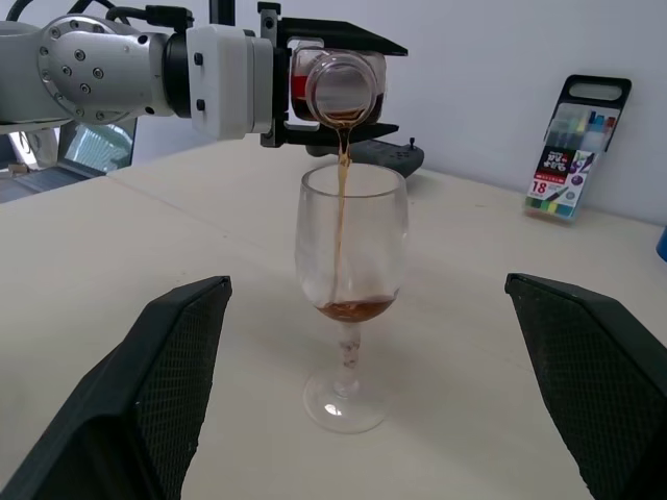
viewer distance to the bottle at x=340, y=91 ... 227 mm.
depth order the drink at x=340, y=213 vs the surface at x=245, y=270 - farther ... The surface at x=245, y=270.
nearest to cam (the surface at x=561, y=186|the surface at x=17, y=46) ... The surface at x=17, y=46.
the surface at x=520, y=213 observed depth ... 634 mm.
nearest pick (the surface at x=154, y=373, the surface at x=430, y=461) ... The surface at x=154, y=373.
the surface at x=292, y=396 camera depth ... 324 mm.
straight-line distance the drink at x=340, y=213 to the surface at x=561, y=186 ... 491 mm.
estimated 3D distance, the surface at x=17, y=46 to the bottle at x=340, y=91 ... 187 mm.
